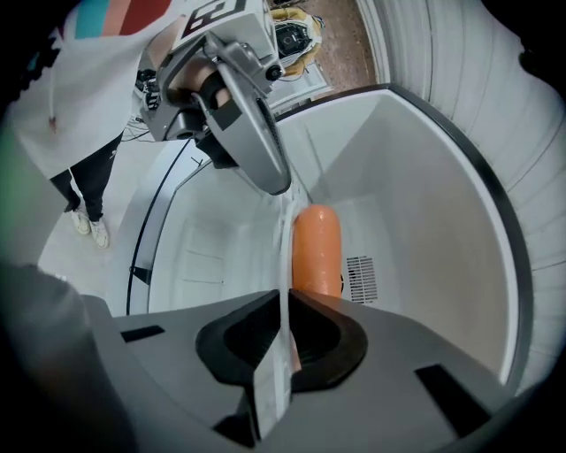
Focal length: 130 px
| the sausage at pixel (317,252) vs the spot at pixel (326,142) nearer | The sausage at pixel (317,252). |
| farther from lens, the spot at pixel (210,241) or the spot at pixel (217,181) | The spot at pixel (210,241). |
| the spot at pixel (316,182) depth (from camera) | 22.8 cm. |
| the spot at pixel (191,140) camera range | 35.8 cm. |
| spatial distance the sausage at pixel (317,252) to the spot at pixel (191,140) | 52.7 cm. |
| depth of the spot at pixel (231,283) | 28.1 cm. |
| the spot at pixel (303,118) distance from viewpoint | 13.5 cm. |
